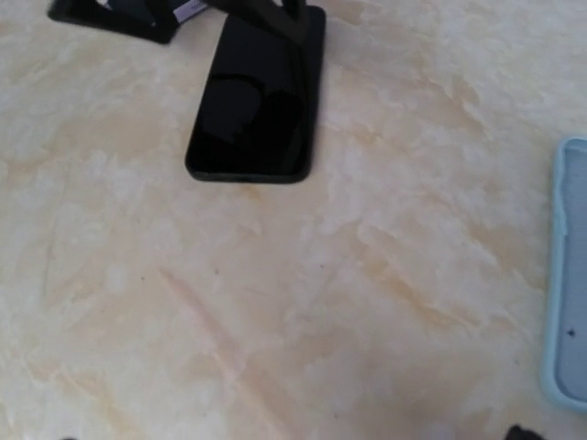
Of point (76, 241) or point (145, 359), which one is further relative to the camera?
point (76, 241)

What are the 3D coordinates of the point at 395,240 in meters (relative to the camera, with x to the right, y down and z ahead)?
(0.053, 0.010, 0.230)

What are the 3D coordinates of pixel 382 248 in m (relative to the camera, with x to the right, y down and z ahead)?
(0.046, 0.014, 0.228)

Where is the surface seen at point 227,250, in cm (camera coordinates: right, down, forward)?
(-3.1, 1.5, 23.6)

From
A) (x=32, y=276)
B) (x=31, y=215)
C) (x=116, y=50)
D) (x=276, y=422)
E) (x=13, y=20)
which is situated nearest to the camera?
(x=276, y=422)

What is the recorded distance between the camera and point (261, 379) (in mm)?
203

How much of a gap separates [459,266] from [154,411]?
159 millimetres

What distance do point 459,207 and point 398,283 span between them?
0.055 m

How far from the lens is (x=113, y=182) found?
0.869ft

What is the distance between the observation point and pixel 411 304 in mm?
213

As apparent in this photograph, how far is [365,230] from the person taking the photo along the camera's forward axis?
234 mm

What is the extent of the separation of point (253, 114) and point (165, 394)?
161mm

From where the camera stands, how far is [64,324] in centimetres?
22.3

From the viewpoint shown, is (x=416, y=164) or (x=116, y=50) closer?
(x=416, y=164)

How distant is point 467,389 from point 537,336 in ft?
0.141

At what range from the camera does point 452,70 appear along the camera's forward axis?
28.5cm

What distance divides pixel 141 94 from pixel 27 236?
11.8 centimetres

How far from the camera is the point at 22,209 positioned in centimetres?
26.3

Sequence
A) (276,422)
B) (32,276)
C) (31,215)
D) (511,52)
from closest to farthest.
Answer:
(276,422) → (32,276) → (31,215) → (511,52)

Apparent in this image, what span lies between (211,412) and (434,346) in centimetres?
10.4

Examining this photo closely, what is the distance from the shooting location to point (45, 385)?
0.208 metres

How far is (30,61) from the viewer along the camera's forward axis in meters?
0.335

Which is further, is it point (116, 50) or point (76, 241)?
point (116, 50)
